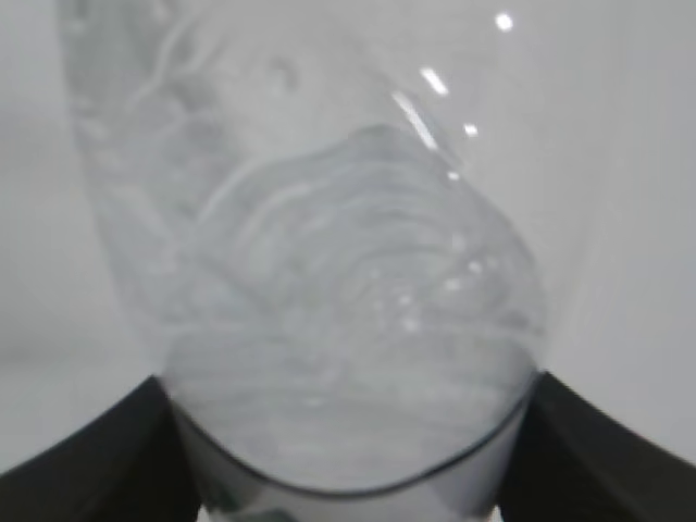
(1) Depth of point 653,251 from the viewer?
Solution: Approximately 32.1 cm.
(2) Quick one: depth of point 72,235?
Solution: Approximately 29.1 cm.
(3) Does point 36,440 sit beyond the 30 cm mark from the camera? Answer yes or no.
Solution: No.
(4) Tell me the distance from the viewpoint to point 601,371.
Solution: Approximately 33.2 cm.
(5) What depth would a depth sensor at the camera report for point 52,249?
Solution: Approximately 27.9 cm.
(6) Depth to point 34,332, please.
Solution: Approximately 25.3 cm.
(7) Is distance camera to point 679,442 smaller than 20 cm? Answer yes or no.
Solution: No.
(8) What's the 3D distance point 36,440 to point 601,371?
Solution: Approximately 30.7 cm.
